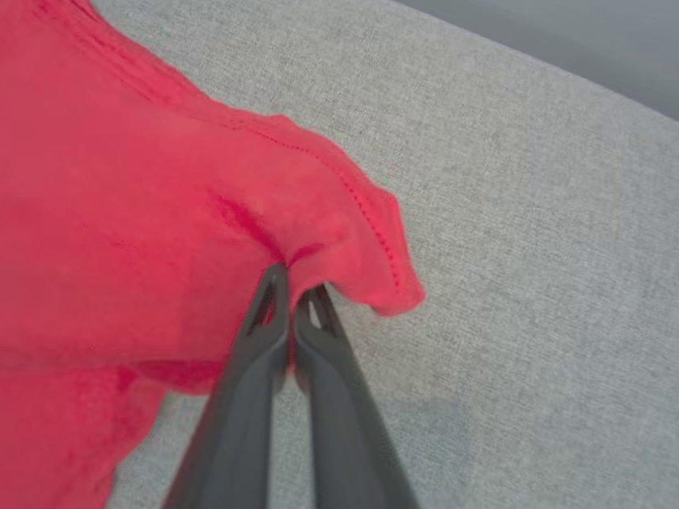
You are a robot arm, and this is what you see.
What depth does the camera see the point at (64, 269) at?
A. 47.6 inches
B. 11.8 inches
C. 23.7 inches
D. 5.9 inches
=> D
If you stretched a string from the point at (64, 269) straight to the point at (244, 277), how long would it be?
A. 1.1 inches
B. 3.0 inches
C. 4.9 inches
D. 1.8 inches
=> B
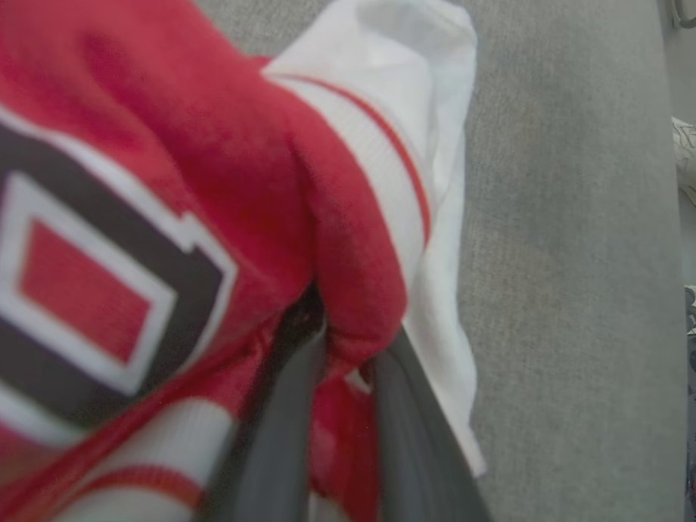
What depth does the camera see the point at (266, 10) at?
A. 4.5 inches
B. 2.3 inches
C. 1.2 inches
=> A
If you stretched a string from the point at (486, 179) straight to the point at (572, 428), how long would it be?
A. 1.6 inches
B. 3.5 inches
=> B
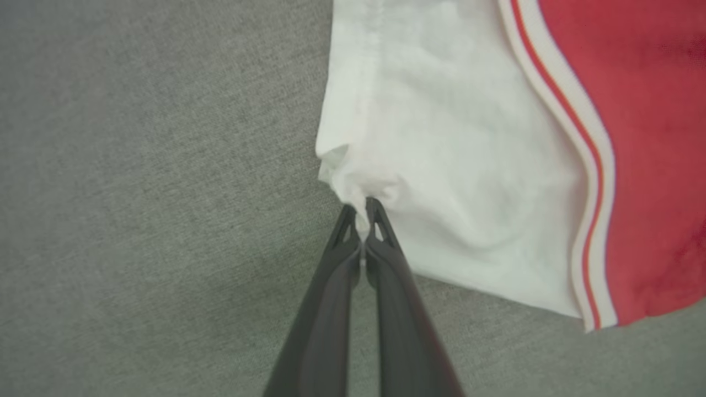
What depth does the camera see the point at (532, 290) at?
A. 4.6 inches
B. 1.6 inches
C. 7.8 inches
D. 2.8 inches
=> A
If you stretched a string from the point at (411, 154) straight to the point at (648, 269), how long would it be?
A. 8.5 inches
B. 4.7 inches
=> B
